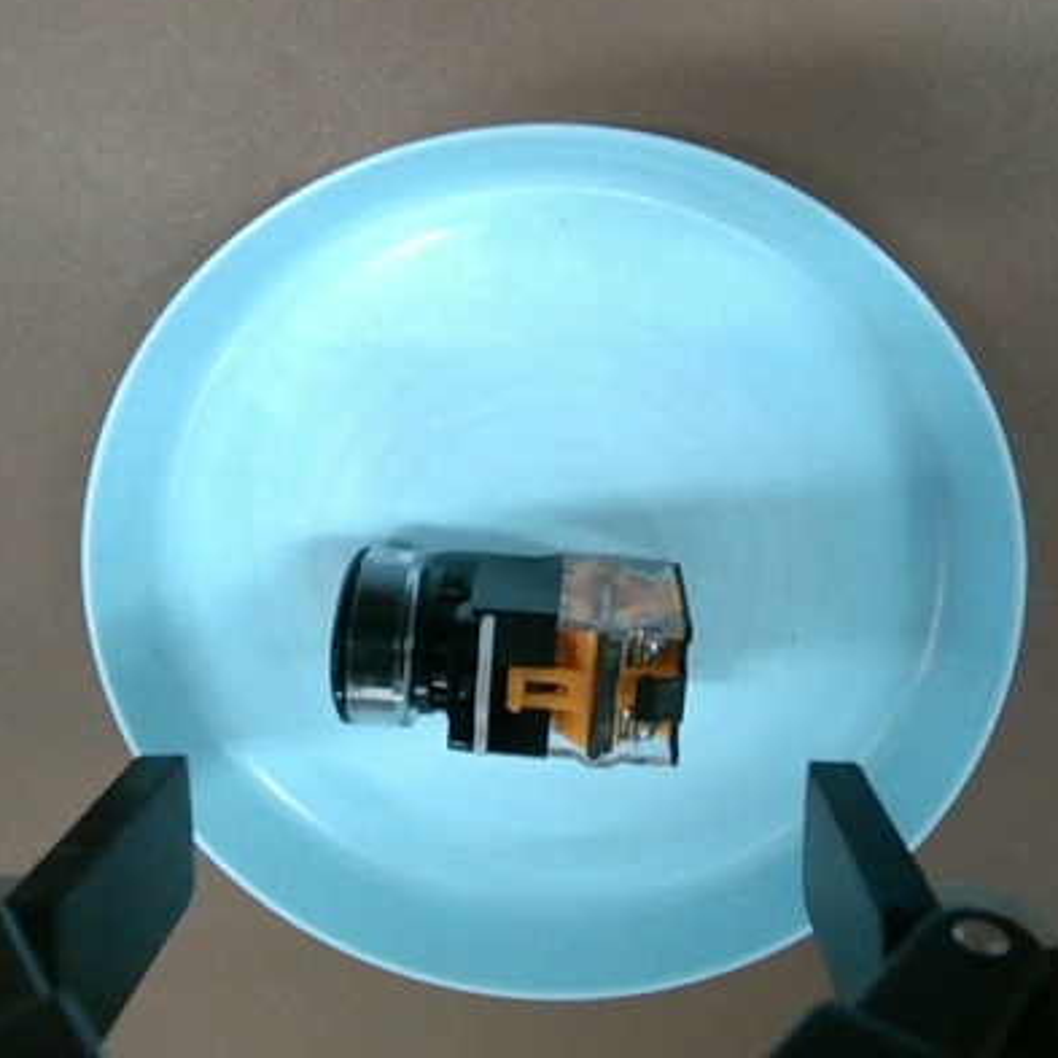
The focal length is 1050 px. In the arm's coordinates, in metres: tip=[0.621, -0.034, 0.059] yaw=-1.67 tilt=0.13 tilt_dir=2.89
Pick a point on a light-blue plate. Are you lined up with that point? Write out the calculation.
Light-blue plate: at (555, 362)
Where the gripper would land: (510, 725)
Error right in the picture ≈ 0.009 m
Error up in the picture ≈ 0.063 m
Picture right, in the arm's axes = (cos(yaw), sin(yaw)) = (cos(-1.67), sin(-1.67)) = (-0.099, -0.995)
Picture up, in the arm's axes = (-sin(yaw), cos(yaw)) = (0.995, -0.099)
Move = error right * picture right + error up * picture up = 0.009 * (-0.099, -0.995) + 0.063 * (0.995, -0.099) = (0.062, -0.015) m
Goal = tip + move = (0.621, -0.034) + (0.062, -0.015) = (0.683, -0.049) m
Distance to move = sqrt(0.062^2 + (-0.015)^2) = 0.064 m
Lined up (within 0.02 m)? 0.064 >= 0.02, so no
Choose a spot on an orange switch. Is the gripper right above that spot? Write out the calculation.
Orange switch: at (515, 660)
Where the gripper would land: (510, 725)
Error right in the picture ≈ 0.001 m
Error up in the picture ≈ 0.013 m
Picture right, in the arm's axes = (cos(yaw), sin(yaw)) = (cos(-1.67), sin(-1.67)) = (-0.099, -0.995)
Picture up, in the arm's axes = (-sin(yaw), cos(yaw)) = (0.995, -0.099)
Move = error right * picture right + error up * picture up = 0.001 * (-0.099, -0.995) + 0.013 * (0.995, -0.099) = (0.013, -0.002) m
Goal = tip + move = (0.621, -0.034) + (0.013, -0.002) = (0.634, -0.036) m
Distance to move = sqrt(0.013^2 + (-0.002)^2) = 0.013 m
Lined up (within 0.02 m)? 0.013 < 0.02, so yes
